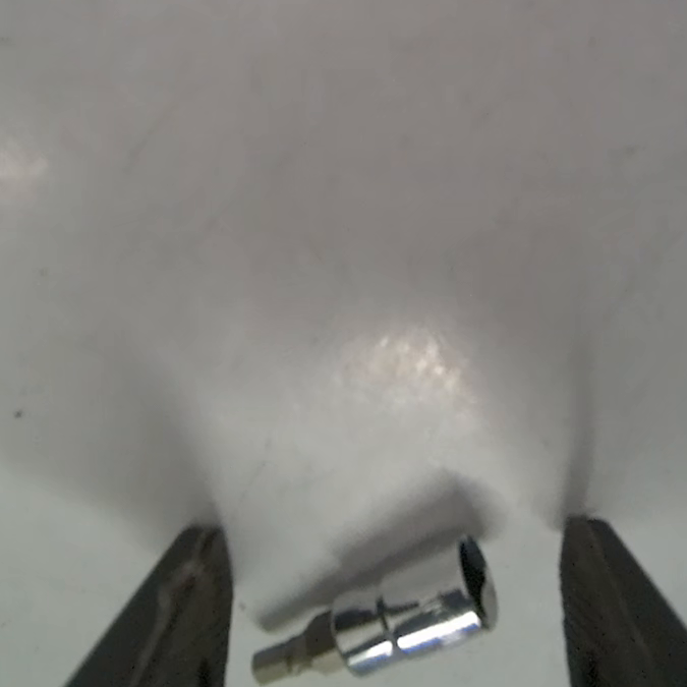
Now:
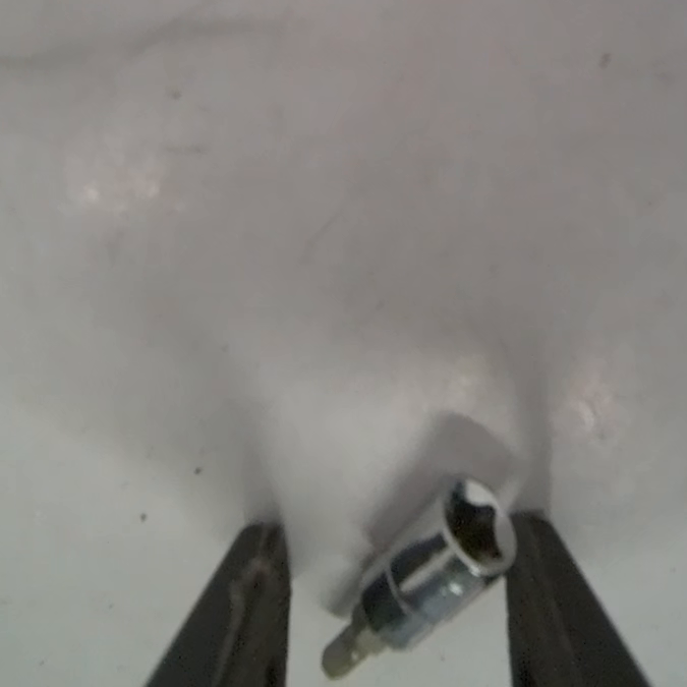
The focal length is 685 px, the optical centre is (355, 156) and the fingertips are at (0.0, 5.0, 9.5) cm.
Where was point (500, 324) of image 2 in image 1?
[338, 249]
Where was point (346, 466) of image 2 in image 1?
[184, 410]
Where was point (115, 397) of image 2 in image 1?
out of view
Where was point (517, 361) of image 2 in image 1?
[358, 290]
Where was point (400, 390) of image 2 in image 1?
[236, 322]
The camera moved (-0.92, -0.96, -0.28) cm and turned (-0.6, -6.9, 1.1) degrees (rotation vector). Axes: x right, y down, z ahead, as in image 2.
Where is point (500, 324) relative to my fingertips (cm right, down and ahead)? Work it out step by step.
Same point in image 1: (338, 249)
Lens distortion: small
Corrected for the turn = (338, 249) rotated by (0.6, 6.9, -1.1) degrees = (422, 242)
Disparity in y = 242 - 324 = -82 px
Pixels from centre = 242 - 156 = 86 px
Depth = (focal length * move down - pixels from centre * move ahead) / disparity = (685 * (-0.96) - 86 * (-0.28)) / (-82) = (-657.6 - (-24.08)) / (-82) = -633.52 / (-82) = 7.7 cm
Right of the camera = (x - centre x) * depth / focal length = (500 - 355) * 7.7 / 685 = 1.6 cm
Down from the camera = (y - centre y) * depth / focal length = (324 - 156) * 7.7 / 685 = 1.9 cm
Offset = (right, down, depth) - fingertips = (1.6, 1.9, 7.7) - (0.0, 5.0, 9.5) = (1.6, -3.1, -1.8) cm
Between the fingers? no
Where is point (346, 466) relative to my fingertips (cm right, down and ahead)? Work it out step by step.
Same point in image 1: (184, 410)
Lens distortion: small
Corrected for the turn = (184, 410) rotated by (0.6, 6.9, -1.1) degrees = (275, 399)
Disparity in x = 275 - 346 = -71 px
Pixels from centre = 275 - 355 = -80 px
Depth = (focal length * move right - pixels from centre * move ahead) / disparity = (685 * (-0.92) - (-80) * (-0.28)) / (-71) = (-630.2 - 22.4) / (-71) = -652.6 / (-71) = 9.2 cm
Right of the camera ≈ -0.1 cm
Down from the camera ≈ 3.9 cm
Offset = (right, down, depth) - fingertips = (-0.1, 3.9, 9.2) - (0.0, 5.0, 9.5) = (-0.1, -1.1, -0.3) cm
Between the fingers? maybe
